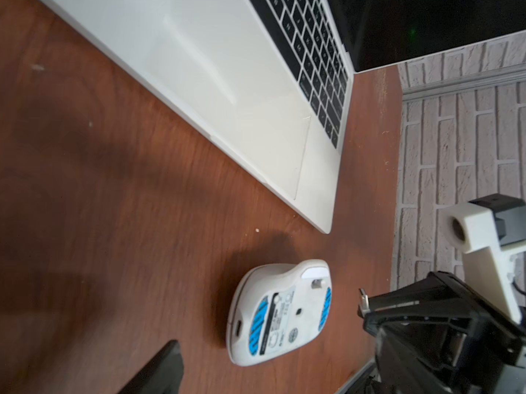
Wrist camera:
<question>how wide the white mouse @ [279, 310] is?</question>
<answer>I'd put it at 5.8 centimetres.</answer>
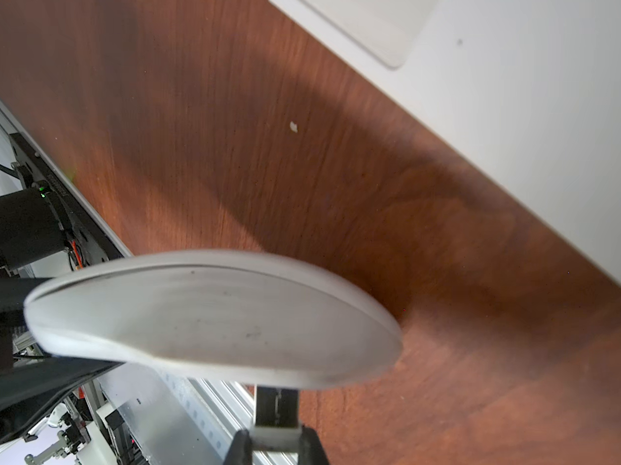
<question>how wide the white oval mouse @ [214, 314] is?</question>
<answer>I'd put it at 3.1 centimetres.</answer>
